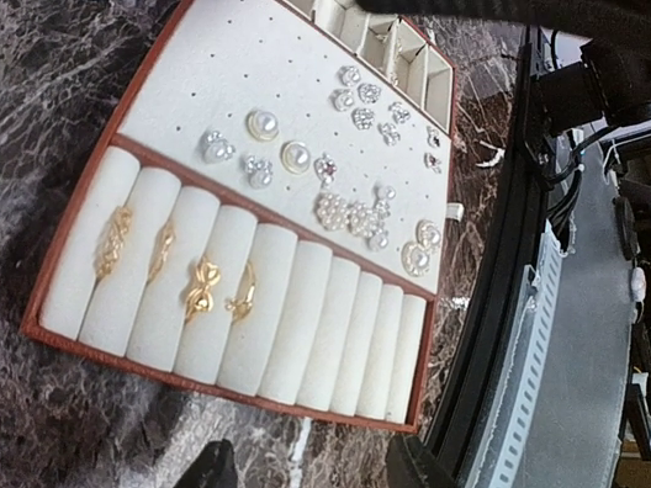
What's the camera depth reading for the surface at (273, 456) (centimeters)? Return JSON.
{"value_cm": 15.0}
What's the camera depth reading for the surface at (598, 97) (centimeters)? Return JSON.
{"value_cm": 32.7}
What's the camera depth reading for the surface at (248, 308) (centimeters)? Return JSON.
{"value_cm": 12.9}
What's the camera depth reading for the surface at (555, 228) (centimeters)? Return JSON.
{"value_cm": 37.3}
What's the camera depth reading for the surface at (236, 445) (centimeters)? Return JSON.
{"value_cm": 14.1}
